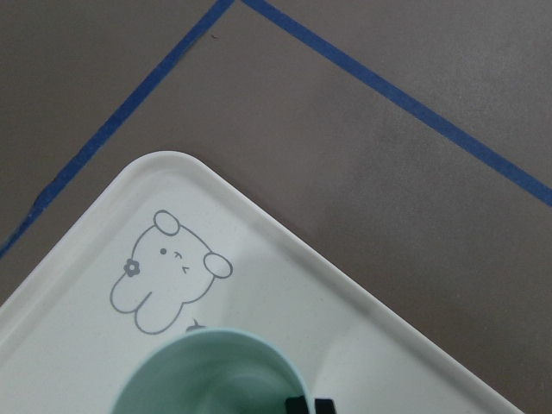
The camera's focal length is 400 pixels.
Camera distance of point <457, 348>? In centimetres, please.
22.8 centimetres

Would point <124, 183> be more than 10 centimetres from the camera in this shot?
Yes

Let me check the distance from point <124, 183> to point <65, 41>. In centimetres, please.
11.6 centimetres

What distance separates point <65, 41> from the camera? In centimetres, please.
27.5 centimetres

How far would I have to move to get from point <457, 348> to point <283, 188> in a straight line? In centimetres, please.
13.8 centimetres

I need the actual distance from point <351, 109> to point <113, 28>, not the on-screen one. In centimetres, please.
17.4 centimetres

